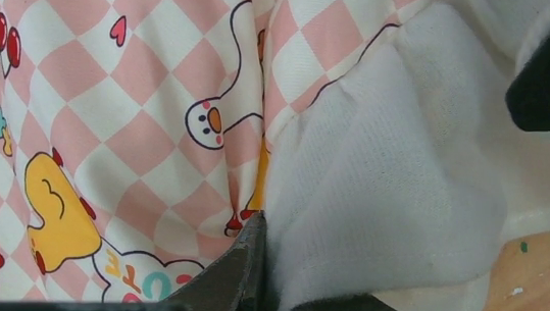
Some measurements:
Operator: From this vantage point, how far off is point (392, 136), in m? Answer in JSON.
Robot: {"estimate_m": 0.121}
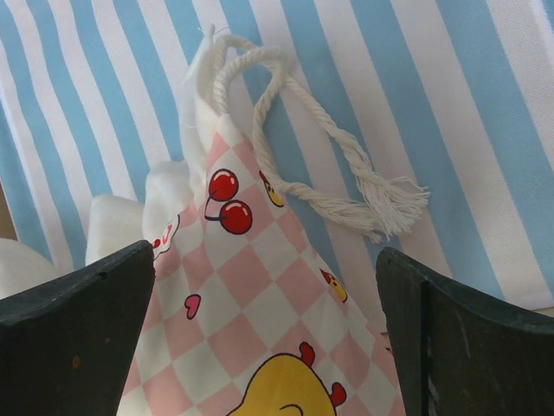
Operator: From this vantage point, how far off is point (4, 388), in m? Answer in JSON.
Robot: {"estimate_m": 0.068}
